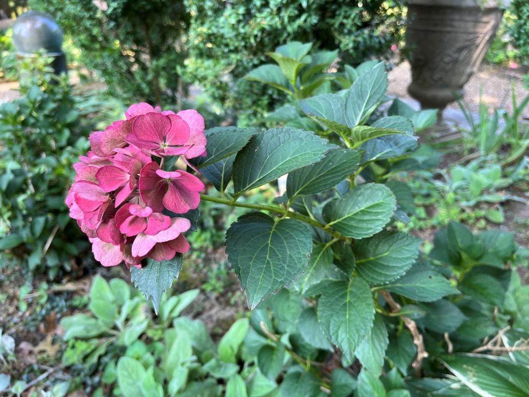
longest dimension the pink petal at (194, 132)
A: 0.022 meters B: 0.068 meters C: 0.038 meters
C
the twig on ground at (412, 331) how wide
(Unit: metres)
0.011 meters.
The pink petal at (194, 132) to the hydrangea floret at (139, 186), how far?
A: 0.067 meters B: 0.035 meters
A
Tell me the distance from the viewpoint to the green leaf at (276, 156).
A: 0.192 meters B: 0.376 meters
B
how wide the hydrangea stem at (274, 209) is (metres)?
0.005 meters.
